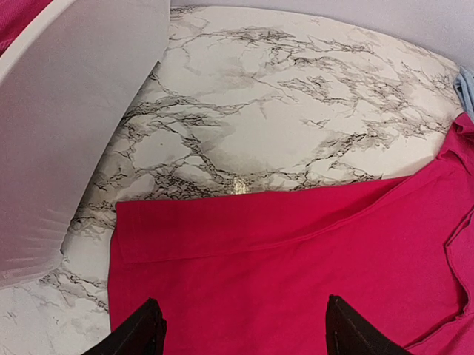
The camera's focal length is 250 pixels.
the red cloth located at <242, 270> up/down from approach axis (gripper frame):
Down: 3in.
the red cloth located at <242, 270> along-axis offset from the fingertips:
4in.
